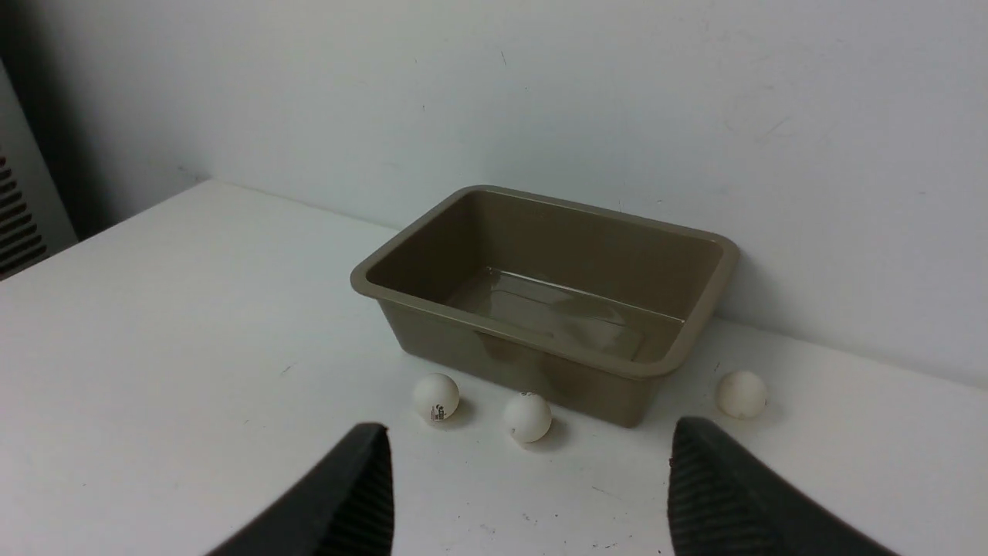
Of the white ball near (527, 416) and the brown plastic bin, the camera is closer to the white ball.
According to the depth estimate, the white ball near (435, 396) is 581 millimetres from the camera.
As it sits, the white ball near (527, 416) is 38 millimetres tall.
